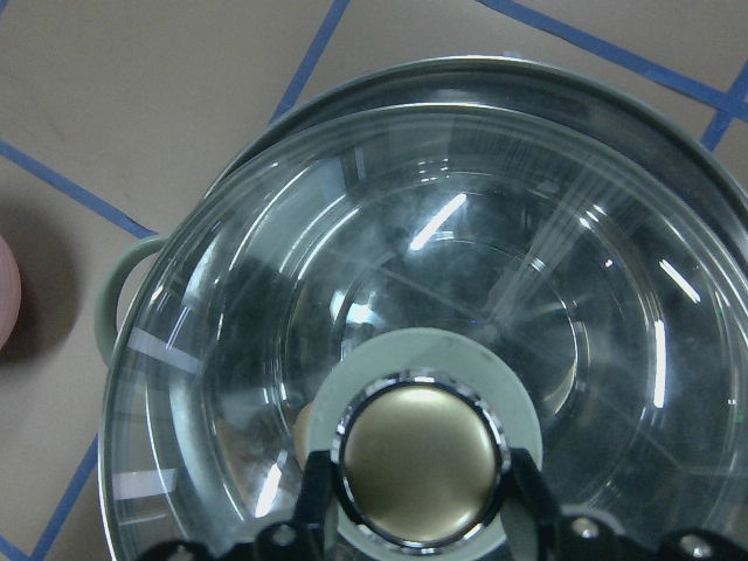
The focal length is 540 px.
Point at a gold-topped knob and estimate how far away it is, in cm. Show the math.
Location: (418, 452)
Edges: (343, 474), (494, 454)
Apparent span = √((494 - 343)² + (474 - 454)²) = 152 px
True span ≈ 4.0 cm
Distance = focal length × true span / apparent span = 540 × 4.0 / 152 = 14.2 cm
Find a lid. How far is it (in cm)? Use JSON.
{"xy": [282, 256], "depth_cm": 25.1}
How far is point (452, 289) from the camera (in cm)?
27.8
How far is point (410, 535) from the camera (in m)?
0.140
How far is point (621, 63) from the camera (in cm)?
32.5
